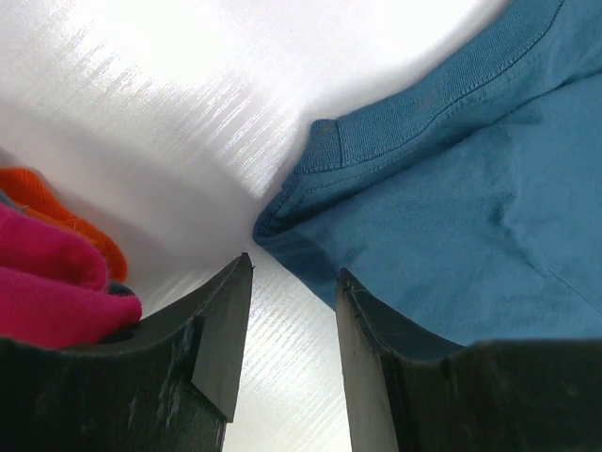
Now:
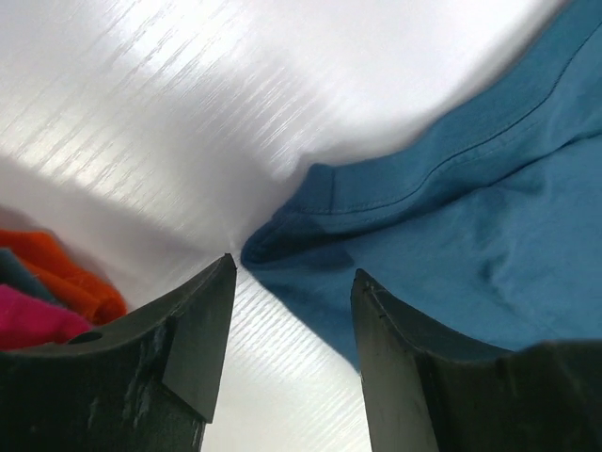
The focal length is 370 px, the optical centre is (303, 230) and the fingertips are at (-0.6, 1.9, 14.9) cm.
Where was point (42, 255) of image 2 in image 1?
[28, 194]
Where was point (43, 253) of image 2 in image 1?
[29, 192]
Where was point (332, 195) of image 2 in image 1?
[339, 148]
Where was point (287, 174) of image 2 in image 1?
[291, 135]
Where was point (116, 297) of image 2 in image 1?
[113, 245]
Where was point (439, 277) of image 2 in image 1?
[452, 223]
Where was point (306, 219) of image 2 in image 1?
[316, 179]
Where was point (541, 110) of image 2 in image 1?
[542, 44]
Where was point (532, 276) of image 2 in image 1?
[541, 221]
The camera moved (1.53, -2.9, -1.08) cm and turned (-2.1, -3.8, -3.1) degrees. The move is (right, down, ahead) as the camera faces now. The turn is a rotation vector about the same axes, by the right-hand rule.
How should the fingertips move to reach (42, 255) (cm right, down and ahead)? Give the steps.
Same point in image 1: (28, 194)
Lens distortion: small
With the camera's turn undone = (28, 194) rotated by (2.1, 3.8, 3.1) degrees = (66, 169)
Disparity in y = 169 - 255 = -86 px
Pixels from centre = 169 - 230 = -61 px
Depth = (focal length * move down - pixels from centre * move ahead) / disparity = (370 * (-2.9) - (-61) * (-1.08)) / (-86) = (-1073 - 65.88) / (-86) = -1138.88 / (-86) = 13.2 cm
Right of the camera = (x - centre x) * depth / focal length = (42 - 303) * 13.2 / 370 = -9.3 cm
Down from the camera = (y - centre y) * depth / focal length = (255 - 230) * 13.2 / 370 = 0.9 cm
Offset = (right, down, depth) - fingertips = (-9.3, 0.9, 13.2) - (-0.6, 1.9, 14.9) = (-8.7, -1.0, -1.7) cm
Between the fingers? no
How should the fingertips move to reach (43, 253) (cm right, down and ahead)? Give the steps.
Same point in image 1: (29, 192)
Lens distortion: small
With the camera's turn undone = (29, 192) rotated by (2.1, 3.8, 3.1) degrees = (67, 167)
Disparity in y = 167 - 253 = -86 px
Pixels from centre = 167 - 230 = -63 px
Depth = (focal length * move down - pixels from centre * move ahead) / disparity = (370 * (-2.9) - (-63) * (-1.08)) / (-86) = (-1073 - 68.04) / (-86) = -1141.04 / (-86) = 13.3 cm
Right of the camera ≈ -9.5 cm
Down from the camera ≈ 0.8 cm
Offset = (right, down, depth) - fingertips = (-9.5, 0.8, 13.3) - (-0.6, 1.9, 14.9) = (-8.9, -1.1, -1.6) cm
Between the fingers? no
